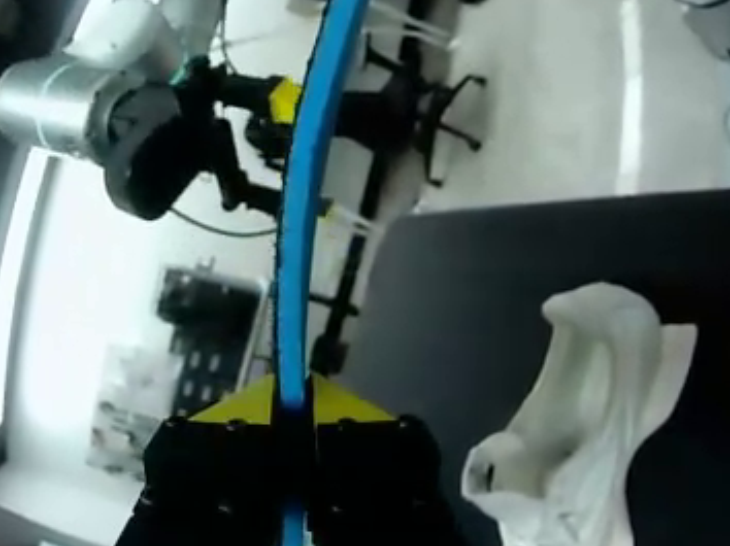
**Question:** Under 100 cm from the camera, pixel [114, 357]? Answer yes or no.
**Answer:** No.

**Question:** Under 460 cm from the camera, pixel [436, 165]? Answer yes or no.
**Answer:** Yes.

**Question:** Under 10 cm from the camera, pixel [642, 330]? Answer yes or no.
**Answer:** No.

